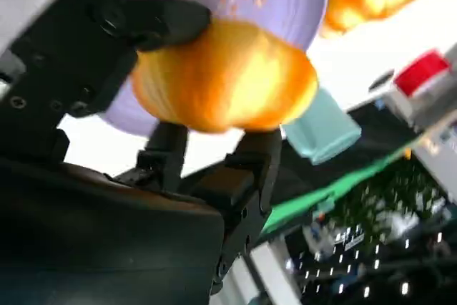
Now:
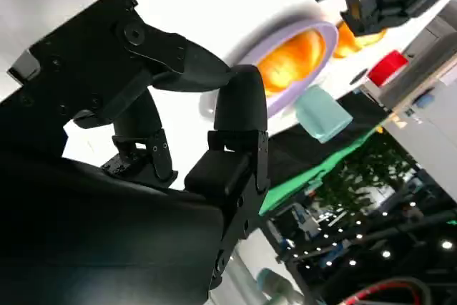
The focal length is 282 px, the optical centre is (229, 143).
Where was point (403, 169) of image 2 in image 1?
[431, 199]
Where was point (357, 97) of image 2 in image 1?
[382, 111]
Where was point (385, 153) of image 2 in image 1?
[413, 180]
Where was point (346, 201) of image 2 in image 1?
[365, 225]
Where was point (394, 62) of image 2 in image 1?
[430, 66]
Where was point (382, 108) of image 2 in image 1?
[412, 127]
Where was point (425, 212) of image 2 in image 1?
[453, 247]
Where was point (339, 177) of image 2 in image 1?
[359, 200]
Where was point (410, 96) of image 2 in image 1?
[447, 117]
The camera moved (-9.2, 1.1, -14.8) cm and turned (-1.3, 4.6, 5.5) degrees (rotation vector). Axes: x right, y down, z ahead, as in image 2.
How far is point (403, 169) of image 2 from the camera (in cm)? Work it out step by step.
Match in image 1: (431, 199)
Lens distortion: small
Without the rotation = (431, 199) rotated by (1.3, -4.6, -5.5) degrees = (402, 172)
Disparity in y = 172 - 169 = 3 px, too small to triangulate
Depth ≈ 363.2 cm
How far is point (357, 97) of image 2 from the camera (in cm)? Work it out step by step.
Match in image 1: (382, 111)
Lens distortion: small
Without the rotation = (382, 111) rotated by (1.3, -4.6, -5.5) degrees = (350, 93)
Disparity in x = 350 - 357 = -7 px, too small to triangulate
Depth ≈ 110.1 cm
